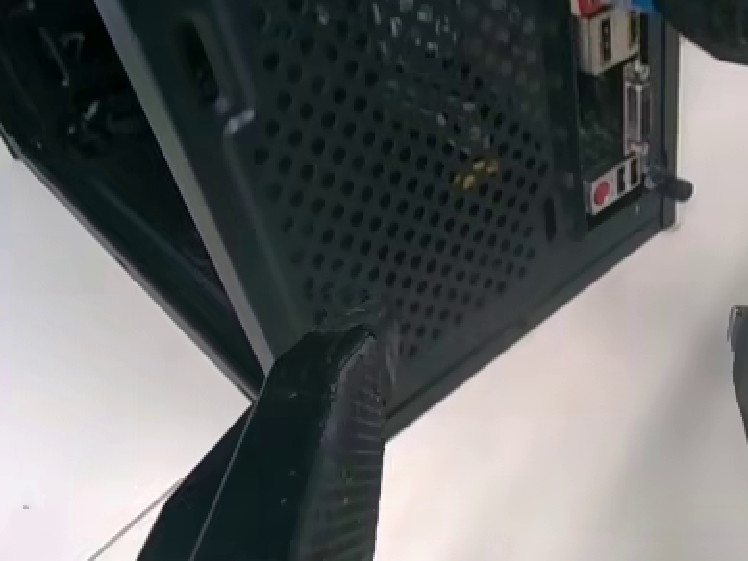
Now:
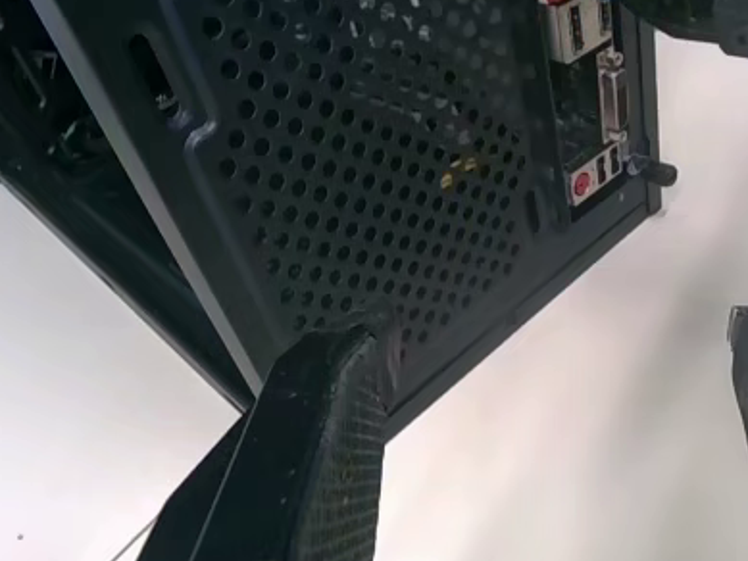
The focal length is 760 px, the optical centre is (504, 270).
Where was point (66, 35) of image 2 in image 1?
[118, 18]
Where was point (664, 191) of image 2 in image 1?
[679, 206]
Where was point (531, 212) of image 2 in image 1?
[549, 218]
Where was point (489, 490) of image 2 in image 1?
[493, 490]
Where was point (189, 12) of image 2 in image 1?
[236, 3]
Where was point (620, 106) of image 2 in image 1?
[642, 119]
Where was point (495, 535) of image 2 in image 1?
[497, 534]
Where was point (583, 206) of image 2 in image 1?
[600, 215]
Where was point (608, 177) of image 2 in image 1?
[627, 188]
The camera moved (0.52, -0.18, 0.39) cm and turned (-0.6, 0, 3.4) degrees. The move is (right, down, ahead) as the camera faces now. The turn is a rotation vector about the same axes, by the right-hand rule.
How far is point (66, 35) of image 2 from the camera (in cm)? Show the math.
Same point in image 1: (118, 18)
Lens distortion: too large to triangulate
Estimated depth ≈ 15.1 cm
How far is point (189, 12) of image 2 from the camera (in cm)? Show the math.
Same point in image 1: (236, 3)
Lens distortion: small
With the camera's turn undone = (236, 3) rotated by (0.6, 0, -3.4) degrees = (219, 10)
Shift in x = 219 - 189 = 30 px
Pixels from centre = 219 - 504 = -285 px
Depth = (focal length * move right - pixels from centre * move ahead) / shift = (760 * 0.52 - (-285) * 0.39) / 30 = (395.2 - (-111.15)) / 30 = 506.35 / 30 = 16.9 cm
